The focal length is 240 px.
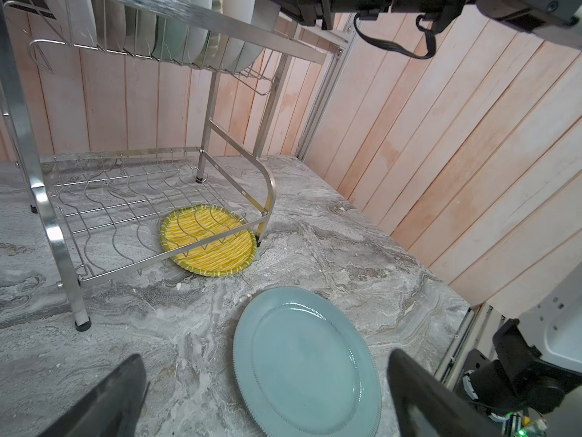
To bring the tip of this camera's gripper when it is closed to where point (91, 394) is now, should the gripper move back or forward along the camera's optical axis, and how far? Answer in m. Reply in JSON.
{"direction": "back", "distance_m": 0.026}

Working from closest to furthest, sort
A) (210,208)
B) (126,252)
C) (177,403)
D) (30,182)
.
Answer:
(30,182), (177,403), (126,252), (210,208)

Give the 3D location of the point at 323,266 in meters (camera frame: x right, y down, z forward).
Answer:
(0.069, 0.100, 0.546)

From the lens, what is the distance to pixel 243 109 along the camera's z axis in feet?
2.44

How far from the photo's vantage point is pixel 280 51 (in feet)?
0.86

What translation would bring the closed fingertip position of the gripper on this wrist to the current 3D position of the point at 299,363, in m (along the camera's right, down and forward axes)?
(0.023, 0.146, 0.267)

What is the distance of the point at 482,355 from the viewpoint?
0.52m

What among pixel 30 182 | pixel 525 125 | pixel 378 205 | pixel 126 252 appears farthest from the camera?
pixel 378 205

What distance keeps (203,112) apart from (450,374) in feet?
2.55

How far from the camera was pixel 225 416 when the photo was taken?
0.28 meters

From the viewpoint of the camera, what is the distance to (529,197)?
0.63 metres

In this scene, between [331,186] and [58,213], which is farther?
[331,186]

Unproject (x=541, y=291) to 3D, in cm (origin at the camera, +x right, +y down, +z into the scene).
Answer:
(58.1, 16.1, 63.5)

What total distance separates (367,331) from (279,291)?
183 mm

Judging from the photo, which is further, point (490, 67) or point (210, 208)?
point (490, 67)

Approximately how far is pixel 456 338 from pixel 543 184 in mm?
377

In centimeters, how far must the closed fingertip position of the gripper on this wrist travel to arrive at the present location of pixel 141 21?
25.5

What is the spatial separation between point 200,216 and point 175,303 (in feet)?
0.59

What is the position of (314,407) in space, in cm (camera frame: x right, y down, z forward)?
(3.0, 23.2, 31.9)

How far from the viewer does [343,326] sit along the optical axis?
1.386ft

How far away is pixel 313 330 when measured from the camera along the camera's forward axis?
408mm

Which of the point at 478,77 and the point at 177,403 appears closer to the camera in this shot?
the point at 177,403

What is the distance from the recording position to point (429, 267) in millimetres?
778

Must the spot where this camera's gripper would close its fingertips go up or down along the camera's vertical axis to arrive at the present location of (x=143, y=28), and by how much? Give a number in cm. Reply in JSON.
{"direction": "up", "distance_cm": 20.4}

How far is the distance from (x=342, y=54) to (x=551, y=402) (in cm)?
88.7

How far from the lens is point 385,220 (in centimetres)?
84.4

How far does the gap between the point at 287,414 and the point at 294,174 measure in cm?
65.1
